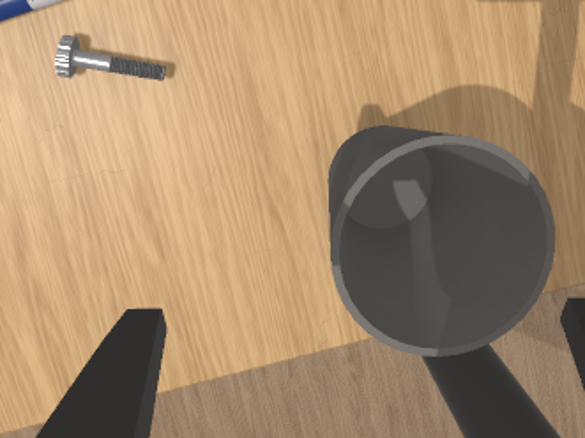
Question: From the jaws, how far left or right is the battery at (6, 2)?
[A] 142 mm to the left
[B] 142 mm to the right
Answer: [A]

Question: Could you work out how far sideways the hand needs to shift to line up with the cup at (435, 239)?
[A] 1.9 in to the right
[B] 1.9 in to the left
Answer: [A]

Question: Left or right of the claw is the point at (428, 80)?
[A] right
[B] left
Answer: [A]

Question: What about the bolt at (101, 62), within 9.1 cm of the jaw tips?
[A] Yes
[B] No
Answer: [B]

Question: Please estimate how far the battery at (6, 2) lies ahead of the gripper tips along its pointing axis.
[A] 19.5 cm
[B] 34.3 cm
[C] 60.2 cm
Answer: [A]

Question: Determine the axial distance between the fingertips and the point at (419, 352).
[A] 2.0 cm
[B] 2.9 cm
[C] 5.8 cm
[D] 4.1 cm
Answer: [C]

